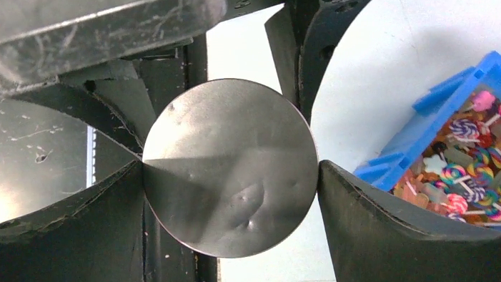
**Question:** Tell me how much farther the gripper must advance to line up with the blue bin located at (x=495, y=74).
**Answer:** Estimated 7.0 inches.

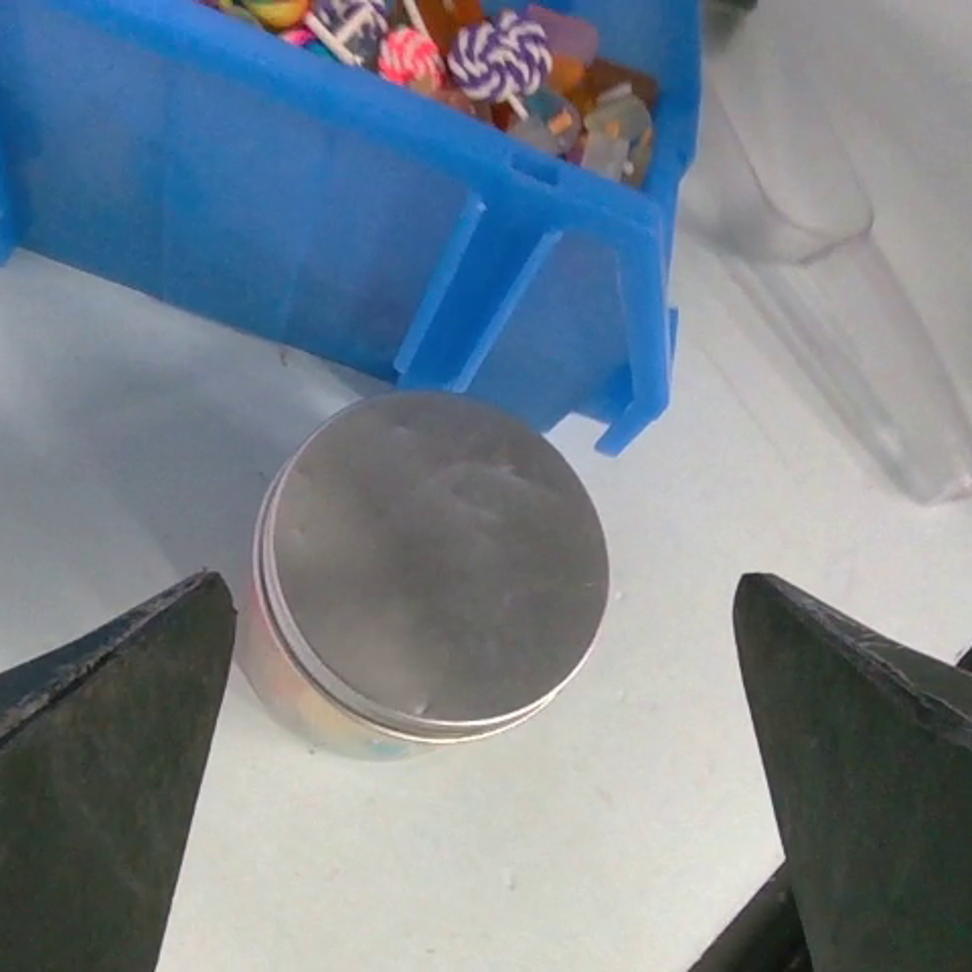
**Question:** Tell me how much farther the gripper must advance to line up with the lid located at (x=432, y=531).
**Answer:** Estimated 1.5 inches.

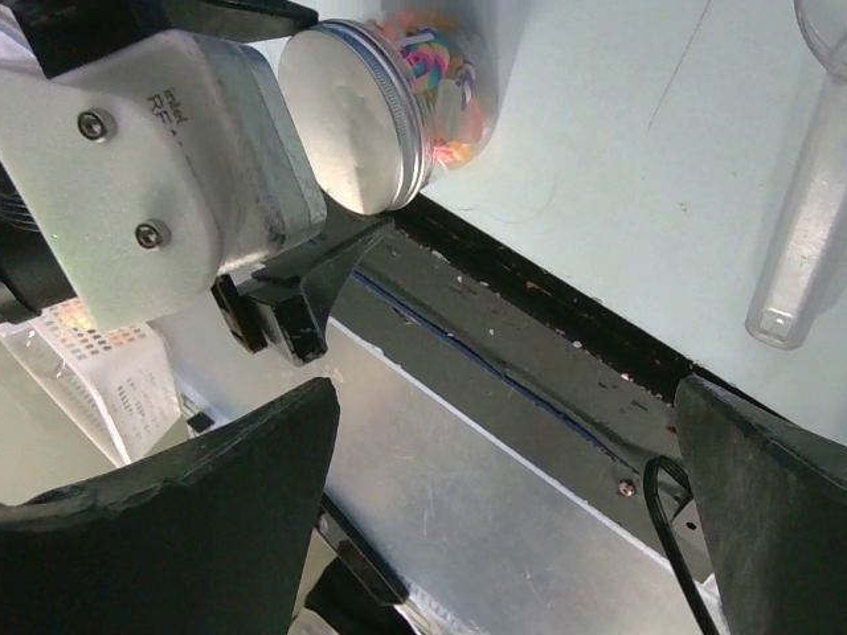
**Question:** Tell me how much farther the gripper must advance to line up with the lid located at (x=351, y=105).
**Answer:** Estimated 5.4 inches.

